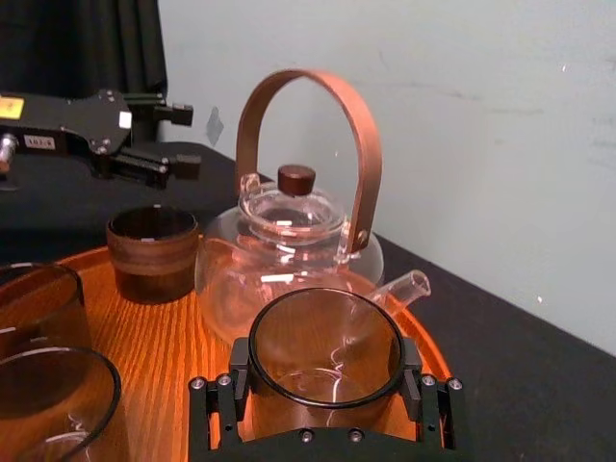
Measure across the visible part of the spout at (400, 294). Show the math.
Actual size ≈ 1.7 cm
Endpoints: (393, 280), (407, 305)
Apparent size = √((407 - 393)² + (305 - 280)²) = 29 px
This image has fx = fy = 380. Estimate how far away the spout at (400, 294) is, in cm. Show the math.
Distance = focal length · actual size / apparent size = 380 · 1.7 / 29 = 22.3 cm
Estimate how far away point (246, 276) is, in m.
0.251
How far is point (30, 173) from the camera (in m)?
0.556
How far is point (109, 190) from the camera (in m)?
0.530
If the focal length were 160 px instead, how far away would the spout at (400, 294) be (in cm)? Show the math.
Distance = focal length · actual size / apparent size = 160 · 1.7 / 29 = 9.4 cm
